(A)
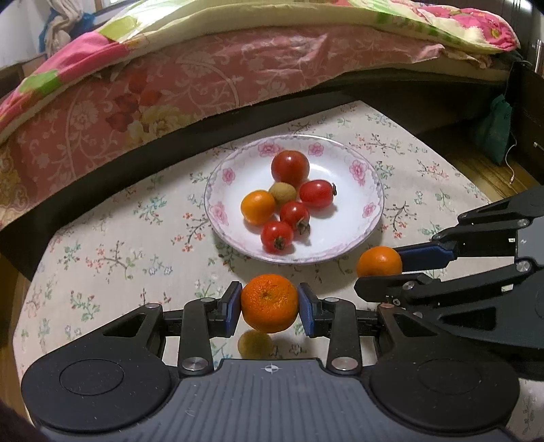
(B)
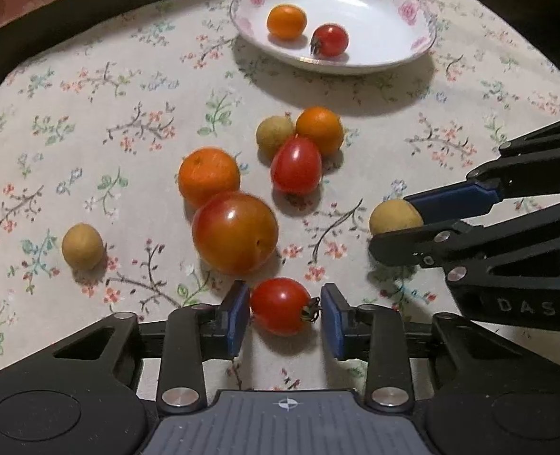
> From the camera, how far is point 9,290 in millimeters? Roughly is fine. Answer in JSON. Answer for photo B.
{"estimate_mm": 175}
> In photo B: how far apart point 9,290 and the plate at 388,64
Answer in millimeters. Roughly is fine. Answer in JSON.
{"estimate_mm": 298}
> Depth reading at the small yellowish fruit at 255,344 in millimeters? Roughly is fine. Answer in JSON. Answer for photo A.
{"estimate_mm": 175}
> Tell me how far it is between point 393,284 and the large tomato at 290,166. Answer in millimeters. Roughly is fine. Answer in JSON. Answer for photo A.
{"estimate_mm": 168}
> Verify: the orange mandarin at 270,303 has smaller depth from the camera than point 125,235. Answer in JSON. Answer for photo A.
{"estimate": true}
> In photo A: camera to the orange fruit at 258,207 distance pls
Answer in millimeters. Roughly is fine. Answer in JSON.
{"estimate_mm": 238}
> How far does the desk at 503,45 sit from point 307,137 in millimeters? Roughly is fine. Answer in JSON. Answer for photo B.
{"estimate_mm": 287}
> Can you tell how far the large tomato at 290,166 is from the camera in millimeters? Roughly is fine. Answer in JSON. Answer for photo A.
{"estimate_mm": 258}
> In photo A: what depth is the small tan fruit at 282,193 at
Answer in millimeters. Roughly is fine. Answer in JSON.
{"estimate_mm": 248}
